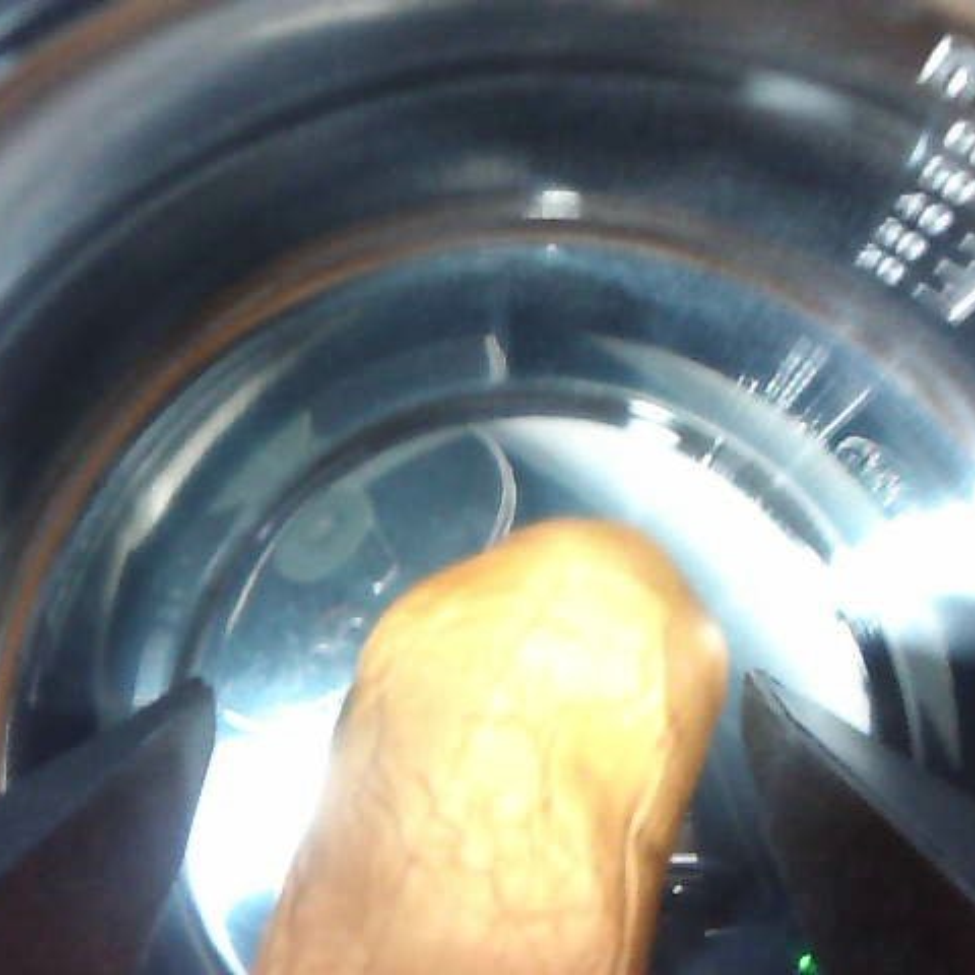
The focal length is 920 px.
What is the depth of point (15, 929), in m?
0.08
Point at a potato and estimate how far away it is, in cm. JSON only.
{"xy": [523, 740], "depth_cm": 10.4}
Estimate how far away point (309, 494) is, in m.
0.18
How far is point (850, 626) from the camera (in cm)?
16.4
